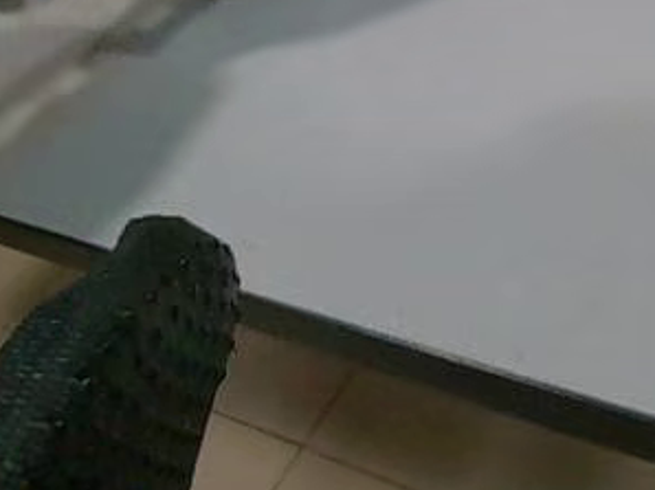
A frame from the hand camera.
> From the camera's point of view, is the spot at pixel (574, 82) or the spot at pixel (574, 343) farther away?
The spot at pixel (574, 82)
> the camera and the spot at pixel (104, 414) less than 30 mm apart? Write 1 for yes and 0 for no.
0
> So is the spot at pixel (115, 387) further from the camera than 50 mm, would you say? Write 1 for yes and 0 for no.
1
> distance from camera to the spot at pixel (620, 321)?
About 176 mm
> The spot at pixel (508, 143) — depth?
About 221 mm
